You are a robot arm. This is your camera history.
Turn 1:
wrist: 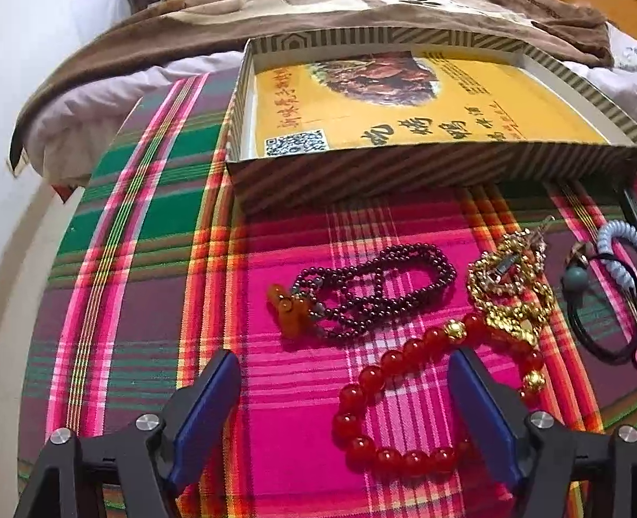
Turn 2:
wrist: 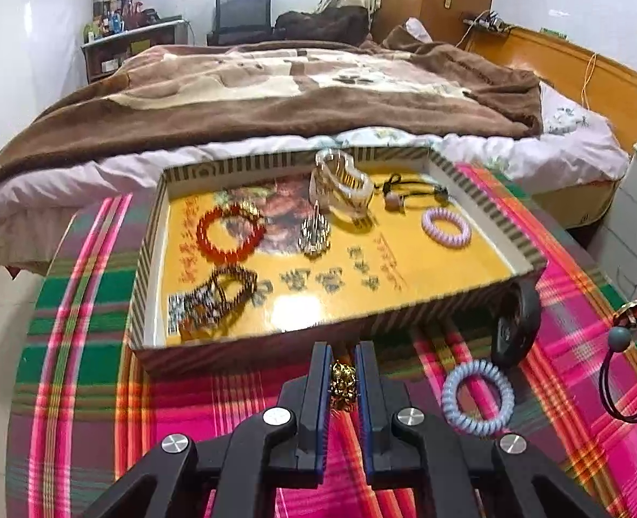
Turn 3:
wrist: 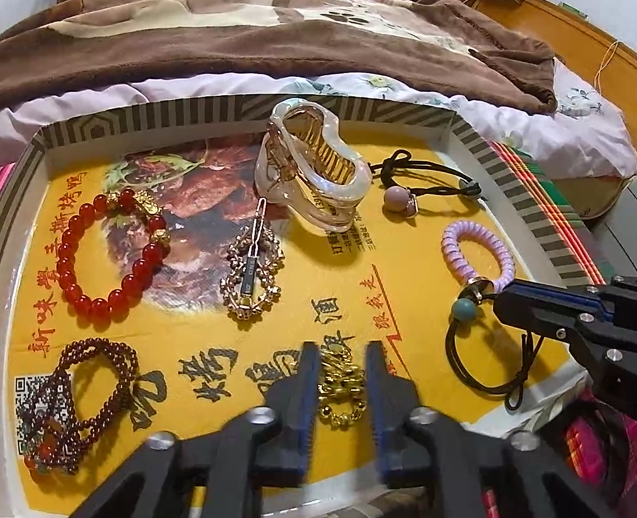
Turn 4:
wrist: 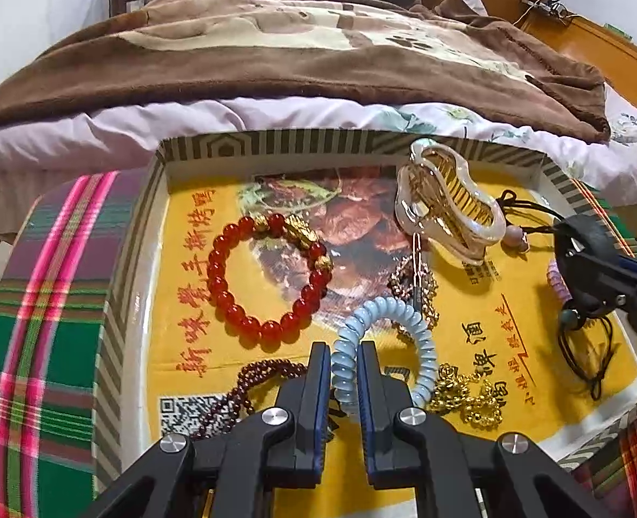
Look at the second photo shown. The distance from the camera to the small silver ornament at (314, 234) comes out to 297 millimetres.
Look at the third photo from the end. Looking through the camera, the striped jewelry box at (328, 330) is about 198 millimetres away.
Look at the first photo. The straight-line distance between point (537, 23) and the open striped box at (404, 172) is 1233 millimetres.
